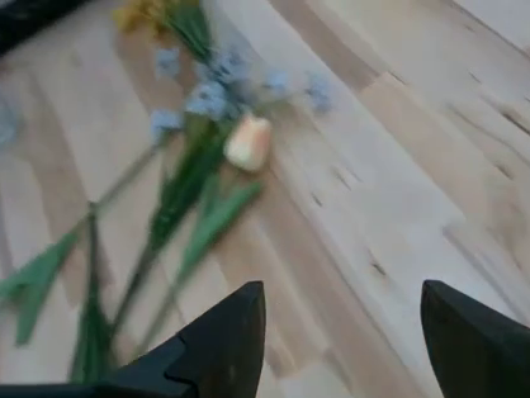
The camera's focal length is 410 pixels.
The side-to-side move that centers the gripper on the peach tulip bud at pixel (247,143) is 5.9 centimeters left.
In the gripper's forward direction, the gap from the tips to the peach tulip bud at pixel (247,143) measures 24.5 centimeters.
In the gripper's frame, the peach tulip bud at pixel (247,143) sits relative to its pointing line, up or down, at 0.4 centimeters up.
